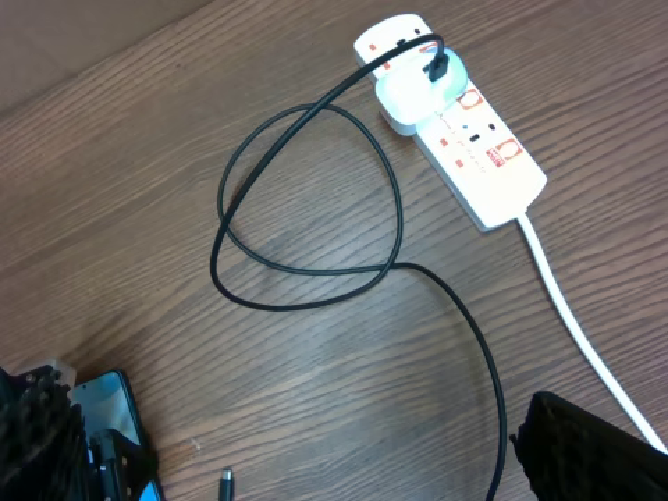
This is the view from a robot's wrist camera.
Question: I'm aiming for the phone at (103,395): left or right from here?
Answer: Left.

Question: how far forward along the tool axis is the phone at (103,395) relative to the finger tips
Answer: 0.240 m.

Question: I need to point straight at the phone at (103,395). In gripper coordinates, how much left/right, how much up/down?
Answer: Left 0.185 m; down 0.218 m.

